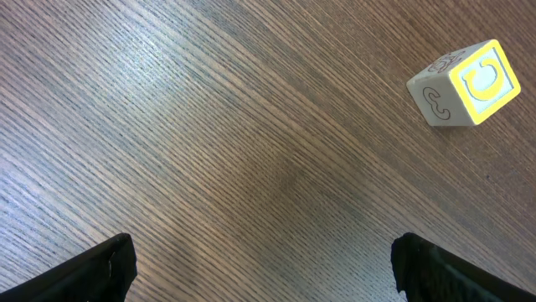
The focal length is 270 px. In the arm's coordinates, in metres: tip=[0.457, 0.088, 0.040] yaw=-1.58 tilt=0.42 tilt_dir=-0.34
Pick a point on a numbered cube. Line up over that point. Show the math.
Numbered cube: at (466, 85)
Where the gripper would land: (253, 207)
Offset right in the image ~ 0.097 m
Offset up in the image ~ 0.064 m
Image right, in the arm's axes = (cos(yaw), sin(yaw)) = (cos(-1.58), sin(-1.58)) = (-0.009, -1.000)
Image up, in the arm's axes = (-sin(yaw), cos(yaw)) = (1.000, -0.009)
Move = offset right * image right + offset up * image up = 0.097 * (-0.009, -1.000) + 0.064 * (1.000, -0.009) = (0.063, -0.098) m
Target = tip + move = (0.457, 0.088) + (0.063, -0.098) = (0.520, -0.010) m
Distance to move = sqrt(0.063**2 + (-0.098)**2) = 0.117 m
Already lined up (within 0.02 m)? 0.117 >= 0.02, so no
